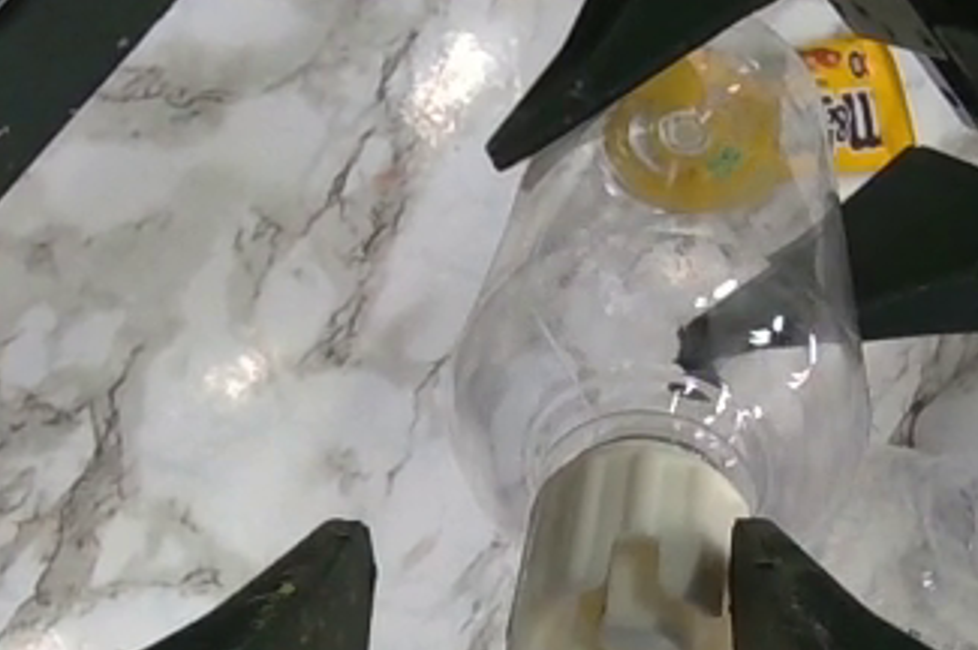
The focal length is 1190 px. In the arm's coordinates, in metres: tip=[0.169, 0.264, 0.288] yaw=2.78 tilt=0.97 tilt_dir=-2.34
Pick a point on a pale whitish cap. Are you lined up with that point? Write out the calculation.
Pale whitish cap: at (618, 615)
Where the gripper would land, going straight down: (160, 454)
Error right in the picture ≈ 0.009 m
Error up in the picture ≈ -0.009 m
Picture right, in the arm's axes = (cos(yaw), sin(yaw)) = (cos(2.78), sin(2.78)) = (-0.935, 0.354)
Picture up, in the arm's axes = (-sin(yaw), cos(yaw)) = (-0.354, -0.935)
Move = error right × picture right + error up × picture up = 0.009 × (-0.935, 0.354) + (-0.009) × (-0.354, -0.935) = (-0.005, 0.012) m
Goal = tip + move = (0.169, 0.264) + (-0.005, 0.012) = (0.164, 0.276) m
Distance to move = √((-0.005)² + 0.012²) = 0.013 m
Lined up (within 0.02 m)? 0.013 < 0.02, so yes
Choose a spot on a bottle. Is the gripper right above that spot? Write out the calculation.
Bottle: at (657, 359)
Where the gripper would land, going straight down: (160, 454)
Error right in the picture ≈ 0.029 m
Error up in the picture ≈ 0.025 m
Picture right, in the arm's axes = (cos(yaw), sin(yaw)) = (cos(2.78), sin(2.78)) = (-0.935, 0.354)
Picture up, in the arm's axes = (-sin(yaw), cos(yaw)) = (-0.354, -0.935)
Move = error right × picture right + error up × picture up = 0.029 × (-0.935, 0.354) + 0.025 × (-0.354, -0.935) = (-0.036, -0.013) m
Goal = tip + move = (0.169, 0.264) + (-0.036, -0.013) = (0.133, 0.251) m
Distance to move = √((-0.036)² + (-0.013)²) = 0.038 m
Lined up (within 0.02 m)? 0.038 ≥ 0.02, so no
